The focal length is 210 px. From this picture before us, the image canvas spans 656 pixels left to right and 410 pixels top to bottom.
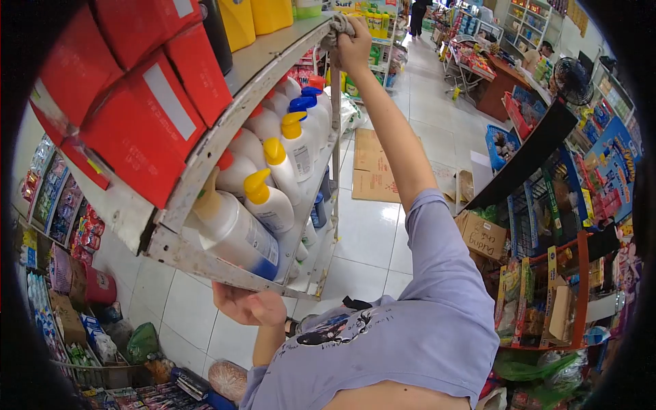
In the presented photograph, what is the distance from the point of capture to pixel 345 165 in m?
1.658

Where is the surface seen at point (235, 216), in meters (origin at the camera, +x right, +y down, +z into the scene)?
(-0.105, 0.009, 0.211)

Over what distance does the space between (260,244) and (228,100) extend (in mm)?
208

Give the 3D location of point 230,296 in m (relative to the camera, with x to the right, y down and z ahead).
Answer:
(-0.112, 0.098, 0.198)

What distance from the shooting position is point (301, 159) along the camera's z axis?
382mm

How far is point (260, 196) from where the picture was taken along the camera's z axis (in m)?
0.271

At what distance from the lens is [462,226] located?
1.067 metres

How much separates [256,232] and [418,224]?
0.207 meters

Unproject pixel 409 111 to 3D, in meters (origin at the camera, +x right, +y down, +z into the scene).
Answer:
(0.835, -1.033, 1.943)

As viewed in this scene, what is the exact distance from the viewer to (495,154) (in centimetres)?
85.7

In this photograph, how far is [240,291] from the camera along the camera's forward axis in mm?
216

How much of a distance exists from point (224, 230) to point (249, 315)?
99 millimetres

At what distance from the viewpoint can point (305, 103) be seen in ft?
1.083

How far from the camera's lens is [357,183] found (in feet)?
5.157

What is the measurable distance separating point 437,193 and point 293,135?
241 millimetres

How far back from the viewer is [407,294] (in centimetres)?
25.9

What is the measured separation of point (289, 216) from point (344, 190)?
4.081 ft
